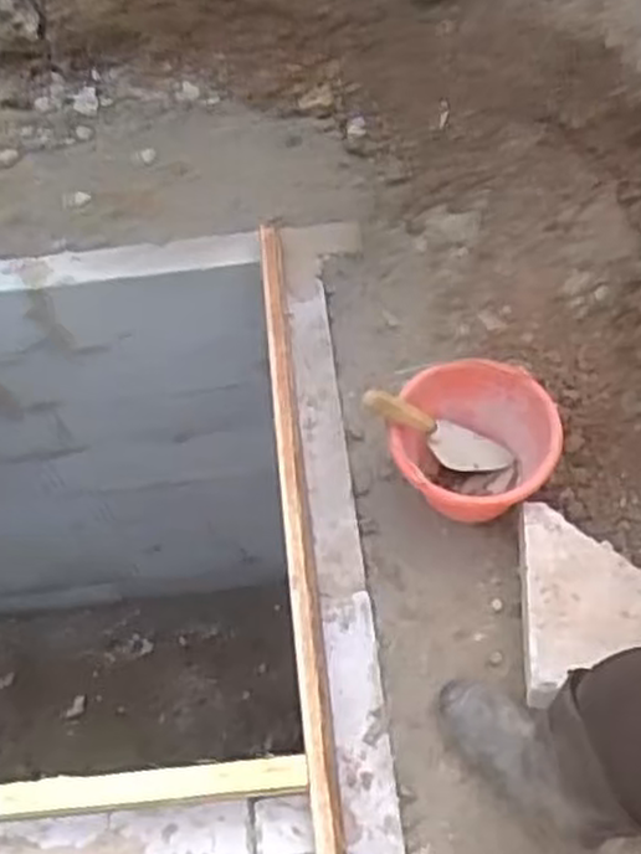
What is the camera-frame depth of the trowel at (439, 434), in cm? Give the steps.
Edges: (362, 397), (513, 464)
Actual span parallel to the image plane: about 24.7 cm
Span in the image = sqrt((513 - 362)^2 + (464 - 397)^2) = 165 px
Focal length: about 950 px
Depth = focal length * actual span / span in the image = 950 * 24.7 / 165 = 142.2 cm
